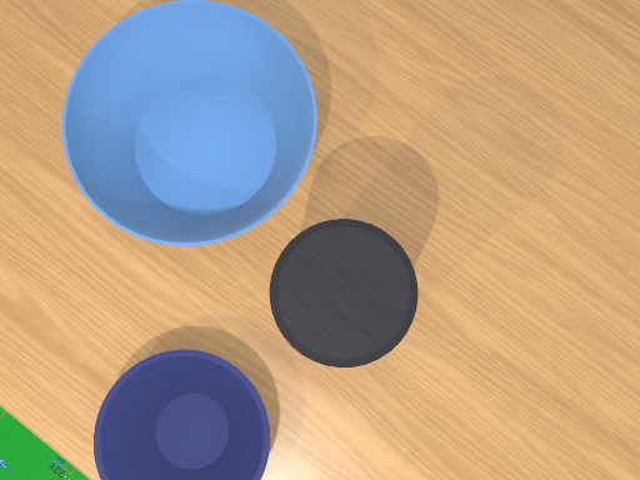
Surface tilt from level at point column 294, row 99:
63 deg
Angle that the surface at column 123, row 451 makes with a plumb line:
39 deg
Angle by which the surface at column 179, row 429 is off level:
0 deg
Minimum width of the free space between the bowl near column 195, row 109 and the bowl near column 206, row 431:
0.061 metres
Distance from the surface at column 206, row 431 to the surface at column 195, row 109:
0.201 metres
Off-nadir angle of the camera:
8 deg
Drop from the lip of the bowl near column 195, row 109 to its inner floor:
0.049 metres
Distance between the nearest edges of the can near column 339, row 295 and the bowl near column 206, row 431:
0.035 metres
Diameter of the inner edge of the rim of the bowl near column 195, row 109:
0.139 metres
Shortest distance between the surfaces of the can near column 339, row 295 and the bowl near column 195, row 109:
0.026 metres
